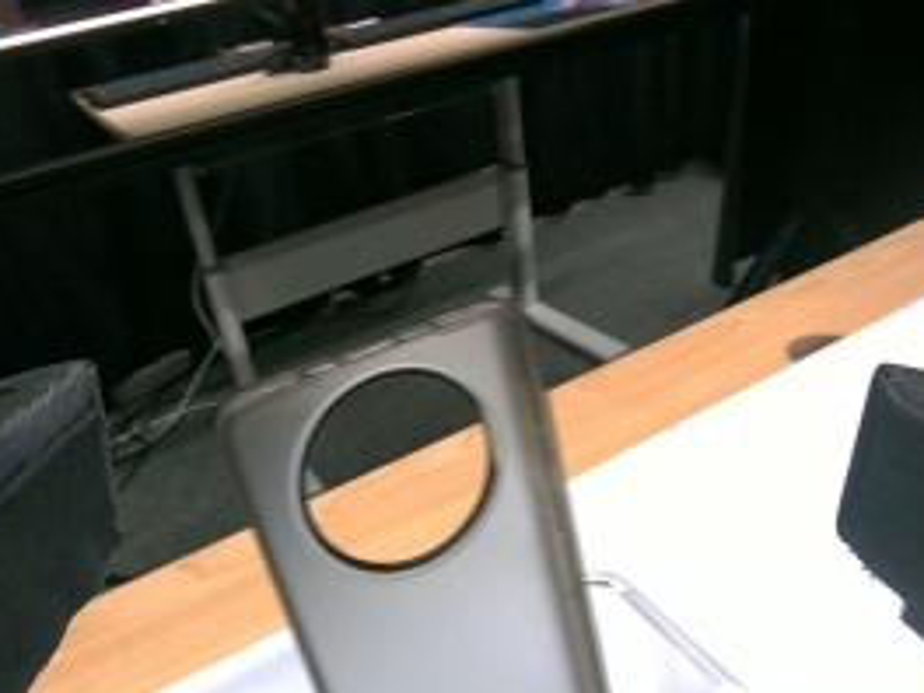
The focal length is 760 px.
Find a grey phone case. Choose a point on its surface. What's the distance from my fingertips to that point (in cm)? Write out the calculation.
Where the fingertips would meet: pixel (495, 464), depth ≈ 11.2 cm
Grey phone case: pixel (449, 638), depth ≈ 20.4 cm
Forward = object depth - fingertip depth = 20.4 - 11.2 = 9.2 cm
Right of the fingertips ≈ -0.3 cm
Down from the fingertips ≈ 5.2 cm
Distance = sqrt(forward^2 + right^2 + down^2) = sqrt(9.2^2 + (-0.3)^2 + 5.2^2) = 10.6 cm
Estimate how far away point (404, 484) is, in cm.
42.3
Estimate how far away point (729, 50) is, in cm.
240.7
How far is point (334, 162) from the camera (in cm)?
195.9
